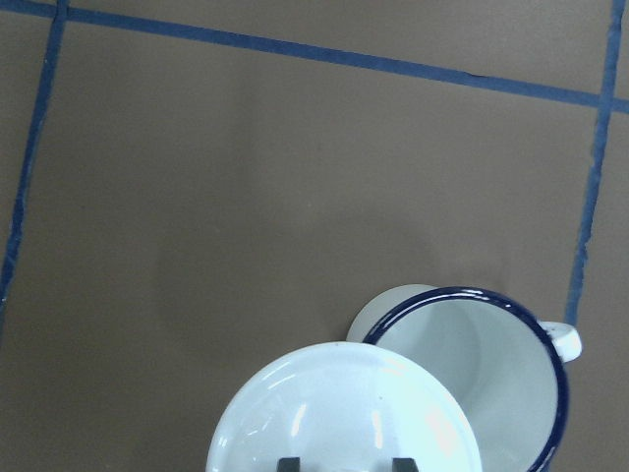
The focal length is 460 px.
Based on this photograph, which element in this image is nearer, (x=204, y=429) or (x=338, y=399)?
(x=338, y=399)

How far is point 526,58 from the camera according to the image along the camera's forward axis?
32.4 cm

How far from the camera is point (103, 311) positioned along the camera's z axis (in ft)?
1.052

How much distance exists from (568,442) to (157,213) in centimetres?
33.2

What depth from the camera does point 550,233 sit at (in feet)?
1.058

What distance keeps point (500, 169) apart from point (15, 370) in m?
0.370

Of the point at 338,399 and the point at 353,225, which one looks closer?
the point at 338,399

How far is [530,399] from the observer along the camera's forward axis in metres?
0.247

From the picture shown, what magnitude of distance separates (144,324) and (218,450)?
0.536 feet

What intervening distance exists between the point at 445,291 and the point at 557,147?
0.173 metres

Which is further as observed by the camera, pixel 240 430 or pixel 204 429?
pixel 204 429

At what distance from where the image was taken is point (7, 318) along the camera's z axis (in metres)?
0.321

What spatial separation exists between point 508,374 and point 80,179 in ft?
1.013

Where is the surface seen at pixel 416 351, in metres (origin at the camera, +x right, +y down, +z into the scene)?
(0.070, 0.078, 0.313)

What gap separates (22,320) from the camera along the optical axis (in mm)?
321

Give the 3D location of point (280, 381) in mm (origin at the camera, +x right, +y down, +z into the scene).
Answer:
(-14, 58, 184)

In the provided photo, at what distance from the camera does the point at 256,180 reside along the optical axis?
322 mm

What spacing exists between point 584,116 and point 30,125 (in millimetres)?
394

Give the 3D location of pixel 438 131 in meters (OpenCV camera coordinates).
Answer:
(0.088, -0.075, 0.323)

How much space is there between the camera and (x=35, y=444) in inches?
12.54

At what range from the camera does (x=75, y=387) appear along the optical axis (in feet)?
1.047
